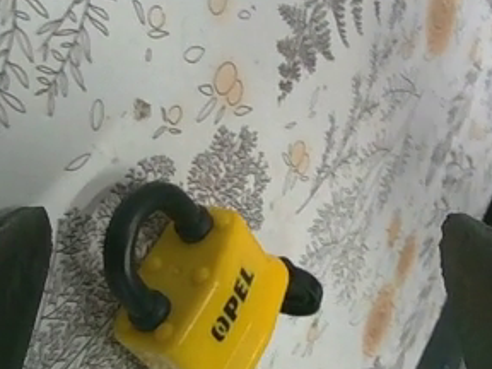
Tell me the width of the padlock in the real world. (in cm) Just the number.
4.4

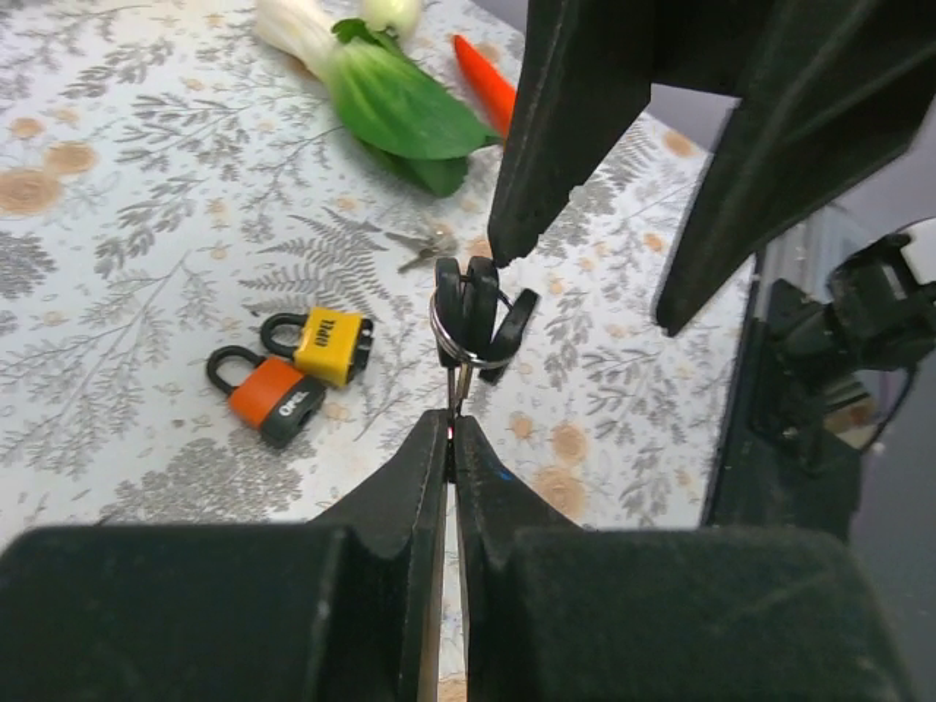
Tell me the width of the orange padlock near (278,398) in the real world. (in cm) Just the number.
4.1

